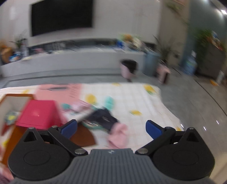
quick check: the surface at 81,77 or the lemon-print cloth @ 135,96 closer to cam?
the lemon-print cloth @ 135,96
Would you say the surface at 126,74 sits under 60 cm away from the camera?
no
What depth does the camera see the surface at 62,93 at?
52 cm
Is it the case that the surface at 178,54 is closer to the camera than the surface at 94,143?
no
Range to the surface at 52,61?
155 cm
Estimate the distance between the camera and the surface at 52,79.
143 cm
